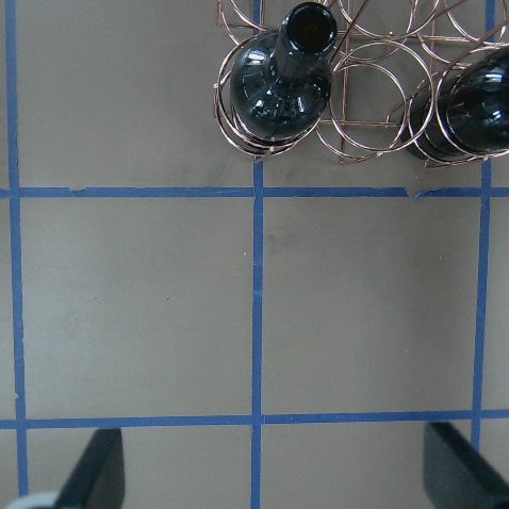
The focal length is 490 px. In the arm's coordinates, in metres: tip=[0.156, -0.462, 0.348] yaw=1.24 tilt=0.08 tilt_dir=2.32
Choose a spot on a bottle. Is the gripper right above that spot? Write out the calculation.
Bottle: pixel (281, 75)
Going straight down, the gripper lands at: (234, 301)
Error right in the image ≈ 0.024 m
Error up in the image ≈ 0.161 m
Image right, in the arm's axes = (cos(yaw), sin(yaw)) = (cos(1.24), sin(1.24)) = (0.325, 0.946)
Image up, in the arm's axes = (-sin(yaw), cos(yaw)) = (-0.946, 0.325)
Move = error right · image right + error up · image up = 0.024 · (0.325, 0.946) + 0.161 · (-0.946, 0.325) = (-0.145, 0.075) m
Target = tip + move = (0.156, -0.462) + (-0.145, 0.075) = (0.011, -0.387) m
Length of the move = √((-0.145)² + 0.075²) = 0.163 m
Lined up (within 0.02 m)? 0.163 ≥ 0.02, so no
